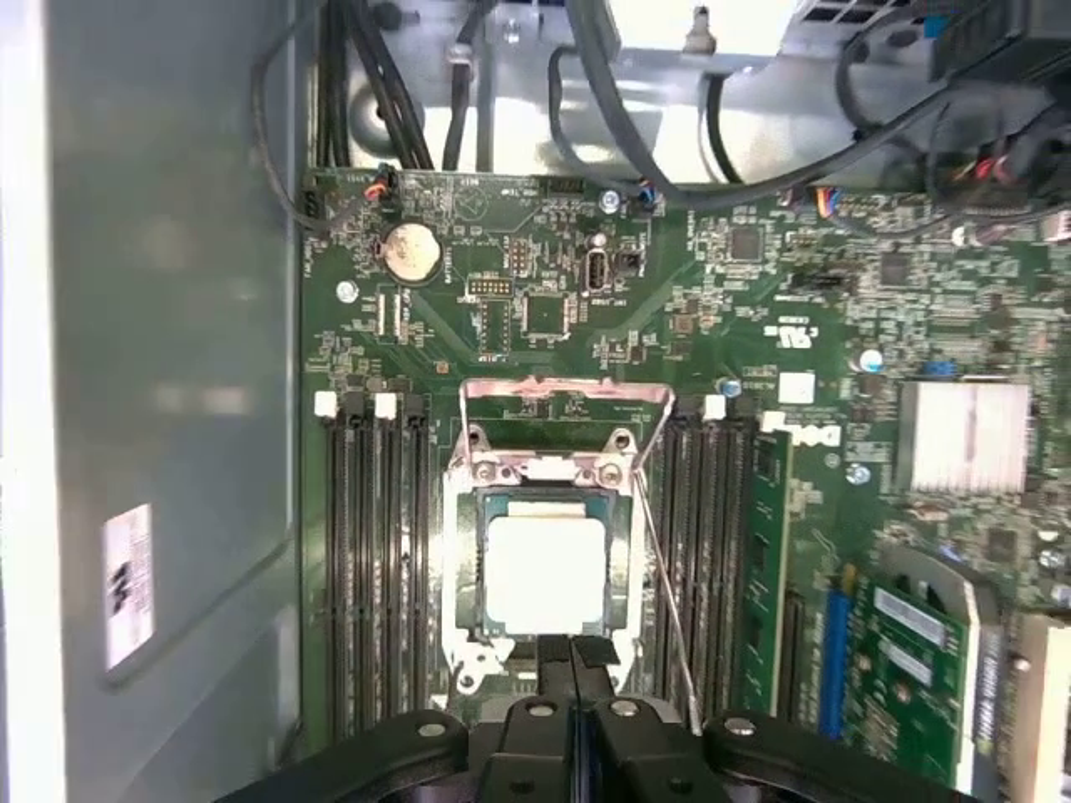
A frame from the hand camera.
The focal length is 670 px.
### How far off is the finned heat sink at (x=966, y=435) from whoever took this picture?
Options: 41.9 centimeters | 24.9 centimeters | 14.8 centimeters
24.9 centimeters

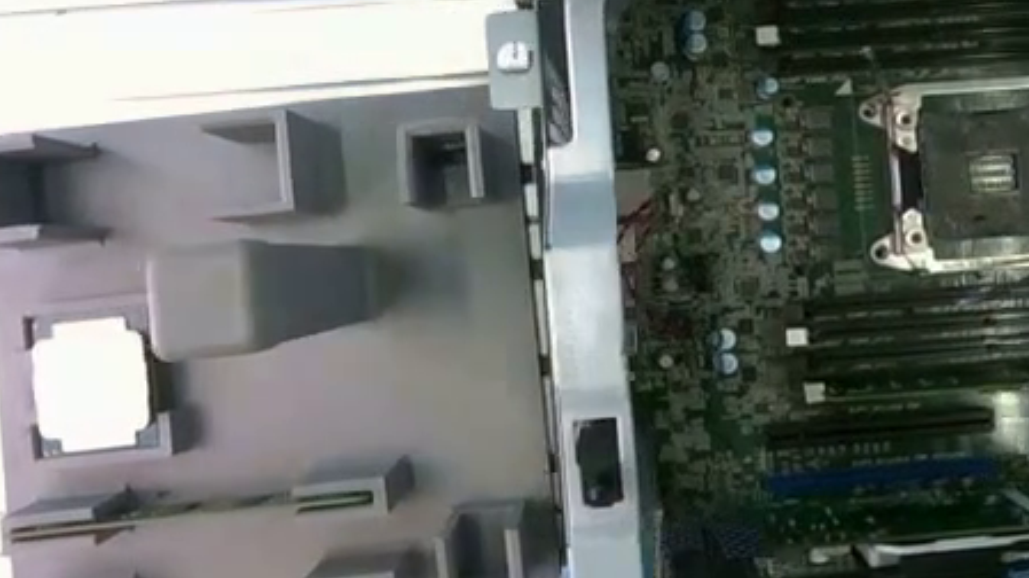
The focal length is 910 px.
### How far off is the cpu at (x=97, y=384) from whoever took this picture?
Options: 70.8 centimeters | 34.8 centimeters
34.8 centimeters

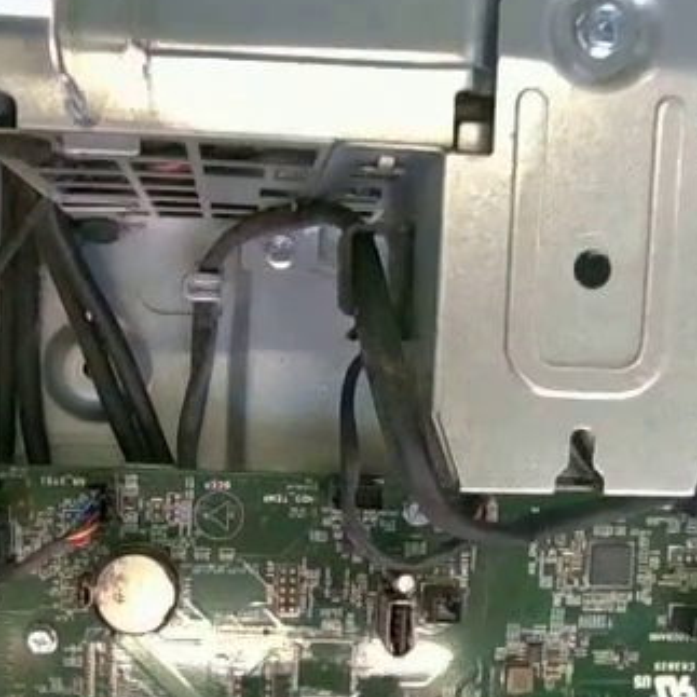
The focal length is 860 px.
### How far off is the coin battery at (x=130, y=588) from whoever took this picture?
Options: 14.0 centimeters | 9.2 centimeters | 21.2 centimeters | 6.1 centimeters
21.2 centimeters

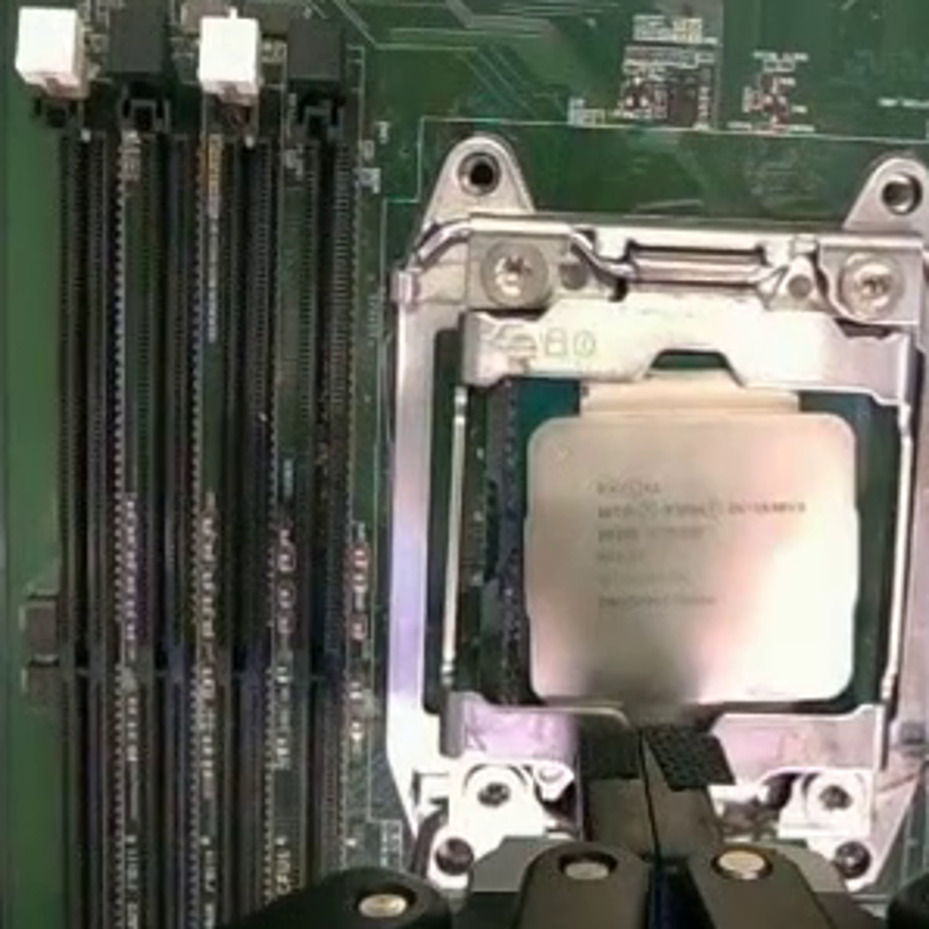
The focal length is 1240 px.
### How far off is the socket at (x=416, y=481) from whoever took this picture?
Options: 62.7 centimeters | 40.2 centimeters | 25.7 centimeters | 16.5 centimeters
16.5 centimeters

